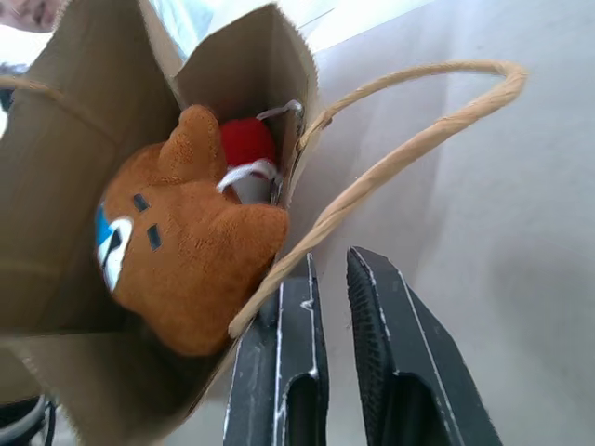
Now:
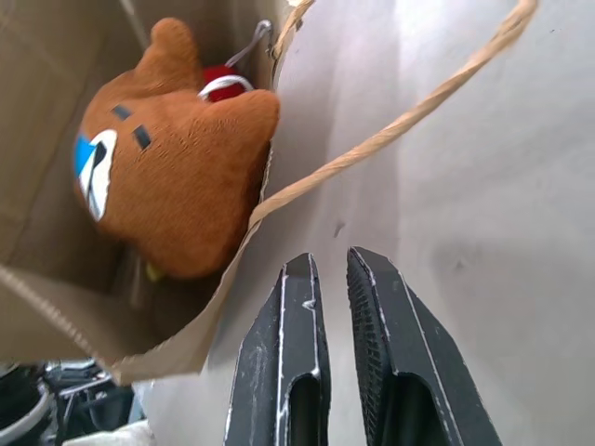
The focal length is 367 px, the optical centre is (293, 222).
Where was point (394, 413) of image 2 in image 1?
on the gripper
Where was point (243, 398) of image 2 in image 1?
on the gripper
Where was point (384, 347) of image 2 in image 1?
on the gripper
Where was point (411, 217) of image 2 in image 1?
hidden
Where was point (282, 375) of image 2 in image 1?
on the gripper
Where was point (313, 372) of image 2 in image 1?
on the gripper
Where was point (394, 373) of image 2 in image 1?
on the gripper
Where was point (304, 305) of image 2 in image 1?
on the gripper
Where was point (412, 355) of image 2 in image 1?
on the gripper
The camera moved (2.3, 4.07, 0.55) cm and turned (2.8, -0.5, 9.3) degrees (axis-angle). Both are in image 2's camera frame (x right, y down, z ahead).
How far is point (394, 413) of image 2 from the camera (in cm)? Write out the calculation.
Same point in image 1: it moves with the camera, so can't triangulate
Depth by eye ≈ 6.2 cm
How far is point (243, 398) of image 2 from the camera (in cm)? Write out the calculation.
Same point in image 1: it moves with the camera, so can't triangulate
Depth by eye ≈ 5.7 cm
